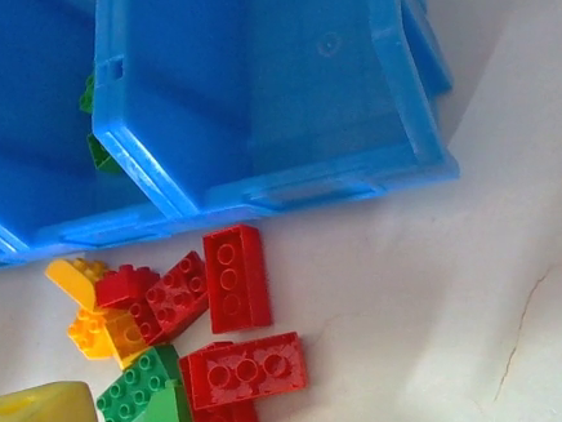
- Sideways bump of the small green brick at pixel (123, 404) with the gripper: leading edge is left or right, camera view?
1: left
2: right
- 1
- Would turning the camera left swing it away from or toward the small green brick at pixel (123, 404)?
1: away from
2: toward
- 2
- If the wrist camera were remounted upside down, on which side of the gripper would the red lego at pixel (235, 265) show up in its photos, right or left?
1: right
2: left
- 1
